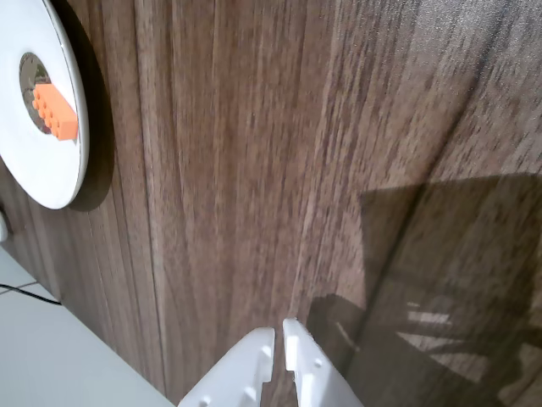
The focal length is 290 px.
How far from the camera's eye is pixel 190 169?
0.157 metres

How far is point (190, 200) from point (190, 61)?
0.069 m

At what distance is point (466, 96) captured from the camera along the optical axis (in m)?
0.081

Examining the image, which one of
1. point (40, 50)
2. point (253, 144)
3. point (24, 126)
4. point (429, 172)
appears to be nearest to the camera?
point (429, 172)

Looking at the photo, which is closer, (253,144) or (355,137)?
(355,137)

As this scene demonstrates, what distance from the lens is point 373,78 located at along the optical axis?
0.093m

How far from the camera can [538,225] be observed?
0.080 m

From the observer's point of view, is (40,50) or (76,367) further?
(76,367)

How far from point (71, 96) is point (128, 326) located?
0.664 ft

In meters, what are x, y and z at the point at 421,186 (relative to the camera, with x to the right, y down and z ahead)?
(0.056, -0.011, 0.095)

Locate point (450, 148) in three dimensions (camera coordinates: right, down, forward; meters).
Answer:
(0.060, -0.022, 0.087)

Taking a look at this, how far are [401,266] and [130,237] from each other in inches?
7.22

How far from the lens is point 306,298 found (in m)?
0.140

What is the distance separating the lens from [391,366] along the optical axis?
0.124m

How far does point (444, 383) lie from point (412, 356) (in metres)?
0.014

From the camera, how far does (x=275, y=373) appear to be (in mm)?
172

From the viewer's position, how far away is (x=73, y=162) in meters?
0.203

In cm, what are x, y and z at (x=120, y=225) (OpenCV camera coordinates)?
(-9.7, 0.2, 22.4)

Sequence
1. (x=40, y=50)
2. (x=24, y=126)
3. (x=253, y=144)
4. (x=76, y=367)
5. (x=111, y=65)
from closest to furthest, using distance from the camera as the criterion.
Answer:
(x=253, y=144) → (x=111, y=65) → (x=40, y=50) → (x=24, y=126) → (x=76, y=367)

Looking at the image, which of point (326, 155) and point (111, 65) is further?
point (111, 65)

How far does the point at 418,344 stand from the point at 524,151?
7.6 centimetres

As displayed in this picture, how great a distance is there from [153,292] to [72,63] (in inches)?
6.23

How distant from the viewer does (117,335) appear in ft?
1.013
